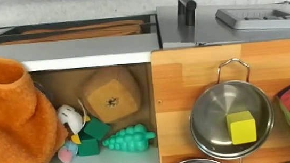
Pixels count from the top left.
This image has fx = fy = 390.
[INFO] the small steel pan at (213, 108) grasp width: 102mm
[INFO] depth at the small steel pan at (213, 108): 483mm
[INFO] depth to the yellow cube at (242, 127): 468mm
